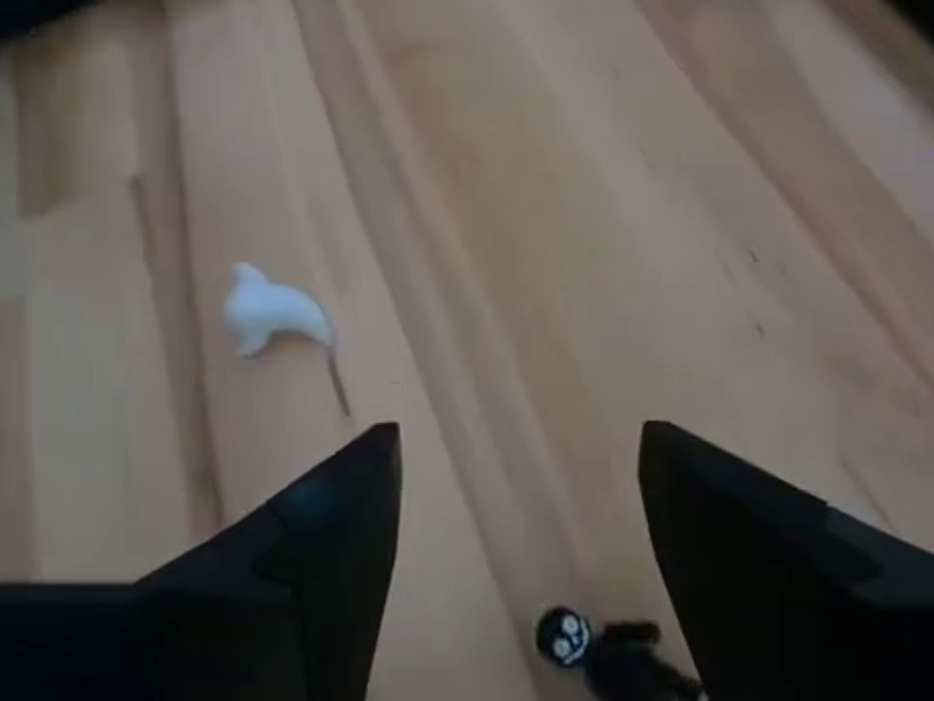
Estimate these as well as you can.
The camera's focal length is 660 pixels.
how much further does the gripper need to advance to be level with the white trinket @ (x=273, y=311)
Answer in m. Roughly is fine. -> 0.09 metres.
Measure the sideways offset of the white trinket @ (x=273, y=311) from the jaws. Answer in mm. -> Left by 65 millimetres.
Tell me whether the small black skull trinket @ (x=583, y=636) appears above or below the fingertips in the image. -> Below.
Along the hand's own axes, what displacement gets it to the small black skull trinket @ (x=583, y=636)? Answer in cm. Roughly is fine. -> Right by 2 centimetres, down by 6 centimetres, forward by 2 centimetres.
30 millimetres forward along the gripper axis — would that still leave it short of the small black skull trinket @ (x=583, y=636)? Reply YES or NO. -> NO.
